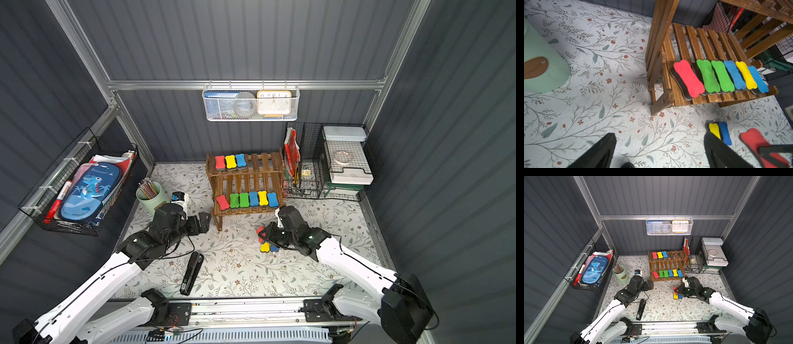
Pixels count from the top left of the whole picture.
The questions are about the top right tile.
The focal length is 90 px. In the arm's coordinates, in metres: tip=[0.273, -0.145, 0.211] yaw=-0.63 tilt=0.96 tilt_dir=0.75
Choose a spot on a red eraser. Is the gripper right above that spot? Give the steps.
Red eraser: pixel (757, 139)
Going straight down, the gripper lands at: (639, 135)
Gap right in the image ≈ 0.230 m
Gap up in the image ≈ -0.008 m
Image right, in the arm's axes = (cos(yaw), sin(yaw)) = (cos(-0.63), sin(-0.63)) = (0.808, -0.589)
Image up, in the arm's axes = (-sin(yaw), cos(yaw)) = (0.589, 0.808)
Move = gap right × image right + gap up × image up = 0.230 × (0.808, -0.589) + (-0.008) × (0.589, 0.808) = (0.181, -0.142) m
Goal = tip + move = (0.273, -0.145) + (0.181, -0.142) = (0.454, -0.287) m
Distance to move = √(0.181² + (-0.142)²) = 0.230 m
Lined up (within 0.02 m)? 0.230 ≥ 0.02, so no
